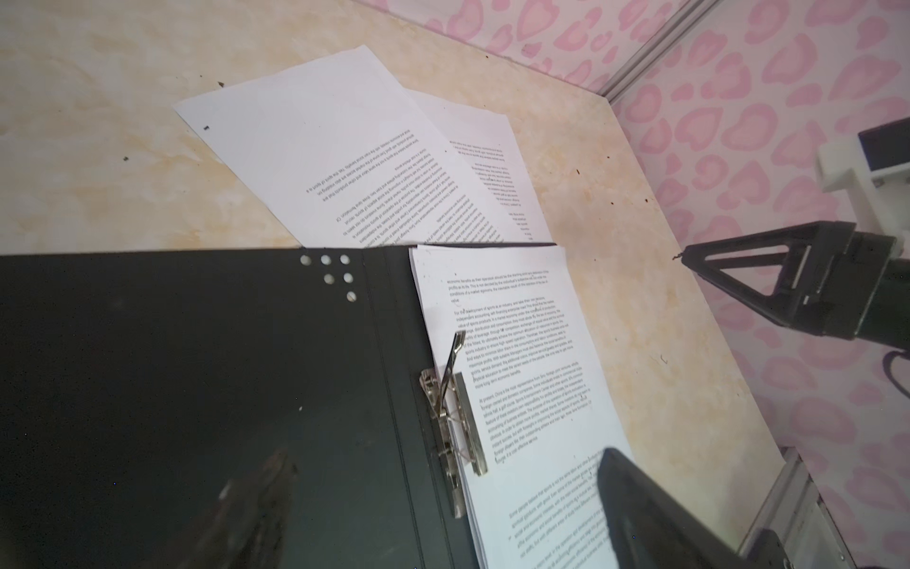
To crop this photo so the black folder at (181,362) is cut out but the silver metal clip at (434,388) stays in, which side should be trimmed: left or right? Left
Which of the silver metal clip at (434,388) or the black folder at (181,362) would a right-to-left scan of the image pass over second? The black folder
